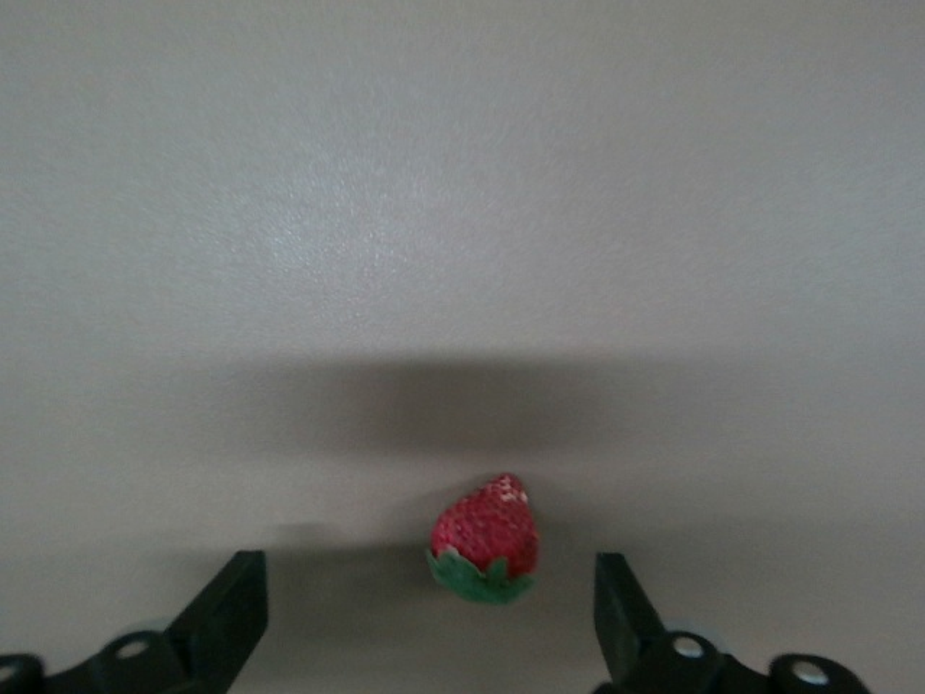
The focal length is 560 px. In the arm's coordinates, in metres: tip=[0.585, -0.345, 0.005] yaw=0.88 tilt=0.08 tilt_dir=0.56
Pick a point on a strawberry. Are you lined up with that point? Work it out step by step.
Strawberry: at (483, 538)
Spot straight below the gripper: (431, 565)
Error right in the image ~ 0.014 m
Error up in the image ~ 0.013 m
Image right, in the arm's axes = (cos(yaw), sin(yaw)) = (cos(0.88), sin(0.88)) = (0.637, 0.771)
Image up, in the arm's axes = (-sin(yaw), cos(yaw)) = (-0.771, 0.637)
Move = error right * image right + error up * image up = 0.014 * (0.637, 0.771) + 0.013 * (-0.771, 0.637) = (-0.001, 0.019) m
Goal = tip + move = (0.585, -0.345) + (-0.001, 0.019) = (0.584, -0.326) m
Length of the move = sqrt((-0.001)**2 + 0.019**2) = 0.019 m
Lined up (within 0.02 m)? 0.019 < 0.02, so yes
